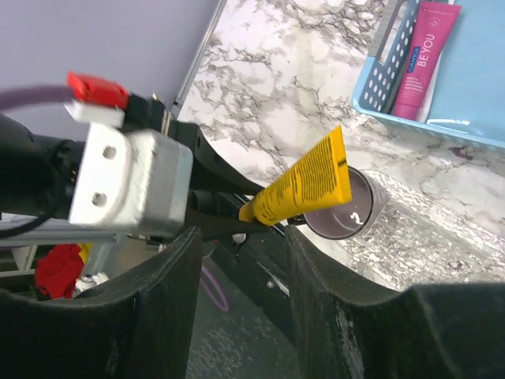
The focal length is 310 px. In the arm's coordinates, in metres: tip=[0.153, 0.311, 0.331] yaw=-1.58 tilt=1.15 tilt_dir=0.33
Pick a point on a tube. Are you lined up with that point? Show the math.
Tube: pixel (437, 17)
Spot straight below the gripper: (397, 237)
Gap right in the image: about 0.078 m
Gap up in the image: about 0.259 m
Image right, in the arm's axes = (cos(yaw), sin(yaw)) = (cos(-1.58), sin(-1.58)) = (-0.009, -1.000)
Image up, in the arm's axes = (-sin(yaw), cos(yaw)) = (1.000, -0.009)
Move = gap right * image right + gap up * image up = 0.078 * (-0.009, -1.000) + 0.259 * (1.000, -0.009) = (0.258, -0.080) m
Target = tip + move = (0.153, 0.311) + (0.258, -0.080) = (0.411, 0.231) m
Length of the move = sqrt(0.258^2 + (-0.080)^2) = 0.270 m
Lined up (within 0.02 m)? 0.270 >= 0.02, so no
